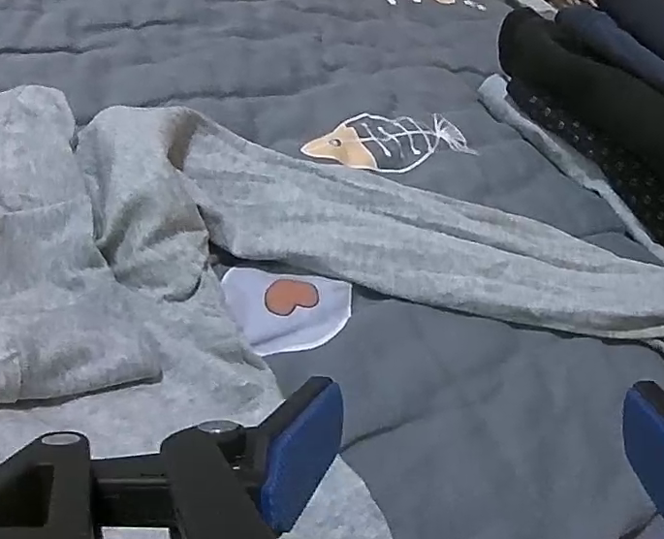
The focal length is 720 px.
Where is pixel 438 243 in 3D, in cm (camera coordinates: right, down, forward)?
(5.4, -1.3, 36.7)

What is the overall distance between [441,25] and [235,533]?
67.2cm

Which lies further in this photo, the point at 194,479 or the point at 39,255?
the point at 39,255

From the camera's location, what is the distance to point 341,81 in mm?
513

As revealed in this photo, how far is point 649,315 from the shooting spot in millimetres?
370

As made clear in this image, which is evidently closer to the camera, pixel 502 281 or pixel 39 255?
pixel 39 255

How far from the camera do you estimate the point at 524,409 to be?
315mm

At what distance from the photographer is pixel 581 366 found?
1.140 ft

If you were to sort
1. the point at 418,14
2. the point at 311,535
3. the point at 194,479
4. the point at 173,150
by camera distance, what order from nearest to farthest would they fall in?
the point at 194,479 → the point at 311,535 → the point at 173,150 → the point at 418,14

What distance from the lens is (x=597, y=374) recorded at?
0.35 meters

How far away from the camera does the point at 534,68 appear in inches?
20.26

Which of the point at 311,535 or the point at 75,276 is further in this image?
the point at 75,276

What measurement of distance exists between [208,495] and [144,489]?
15 mm

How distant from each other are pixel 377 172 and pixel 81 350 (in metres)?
0.23

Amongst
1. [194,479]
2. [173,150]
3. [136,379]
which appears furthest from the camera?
[173,150]

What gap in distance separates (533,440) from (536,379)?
3.8 centimetres

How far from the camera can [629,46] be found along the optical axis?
452mm

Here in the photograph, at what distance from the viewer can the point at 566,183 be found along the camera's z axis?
504mm

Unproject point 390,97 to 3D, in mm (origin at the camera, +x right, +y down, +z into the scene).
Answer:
(40, -124, 514)

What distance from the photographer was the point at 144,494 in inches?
3.80

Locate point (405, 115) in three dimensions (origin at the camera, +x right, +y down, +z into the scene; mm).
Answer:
(50, -107, 500)

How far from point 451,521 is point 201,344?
11.6 cm

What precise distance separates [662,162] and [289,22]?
30.9 cm
